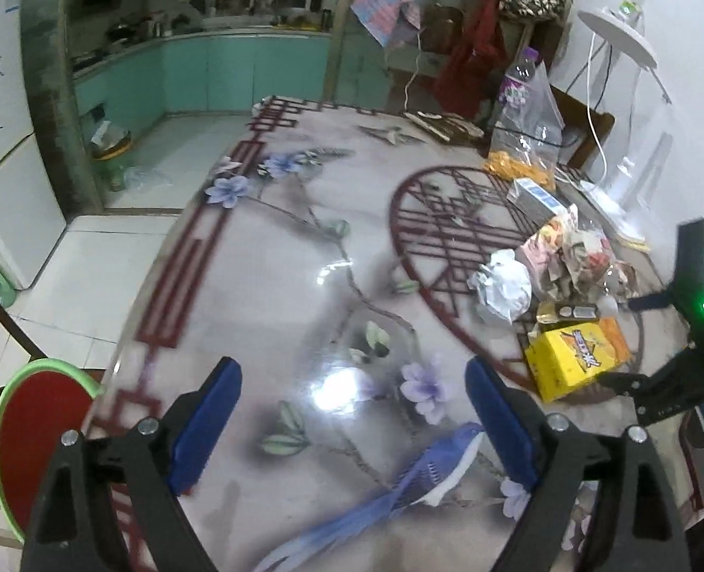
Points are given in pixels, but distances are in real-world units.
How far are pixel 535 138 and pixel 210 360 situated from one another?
59.5 cm

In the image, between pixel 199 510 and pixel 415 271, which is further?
pixel 415 271

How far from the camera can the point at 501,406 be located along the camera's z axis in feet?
0.284

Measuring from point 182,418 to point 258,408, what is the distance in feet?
0.435

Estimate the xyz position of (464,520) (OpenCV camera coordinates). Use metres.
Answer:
(0.077, 0.165, 0.164)

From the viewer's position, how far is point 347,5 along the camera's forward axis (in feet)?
2.335

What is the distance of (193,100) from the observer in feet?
6.780

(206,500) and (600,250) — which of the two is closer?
(206,500)

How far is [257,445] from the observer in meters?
0.183

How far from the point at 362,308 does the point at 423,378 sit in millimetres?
79

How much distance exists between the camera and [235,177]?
368 millimetres

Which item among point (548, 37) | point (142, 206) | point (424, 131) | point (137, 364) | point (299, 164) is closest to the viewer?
point (137, 364)

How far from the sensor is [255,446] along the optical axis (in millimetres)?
182

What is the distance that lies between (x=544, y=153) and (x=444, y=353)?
448 mm

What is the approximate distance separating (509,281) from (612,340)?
0.146 meters

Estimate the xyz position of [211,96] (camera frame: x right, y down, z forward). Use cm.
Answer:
(-117.8, -156.3, 206.9)

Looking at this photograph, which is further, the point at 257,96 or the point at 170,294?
the point at 257,96

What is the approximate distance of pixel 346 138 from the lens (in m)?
0.489

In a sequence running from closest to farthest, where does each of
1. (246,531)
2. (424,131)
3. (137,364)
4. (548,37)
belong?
(246,531), (137,364), (424,131), (548,37)

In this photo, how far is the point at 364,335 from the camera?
0.254 metres

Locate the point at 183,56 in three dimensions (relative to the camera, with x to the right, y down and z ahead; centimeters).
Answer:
(-135.4, -180.9, 172.7)

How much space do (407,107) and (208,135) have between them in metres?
1.603

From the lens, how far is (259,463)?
0.175 metres
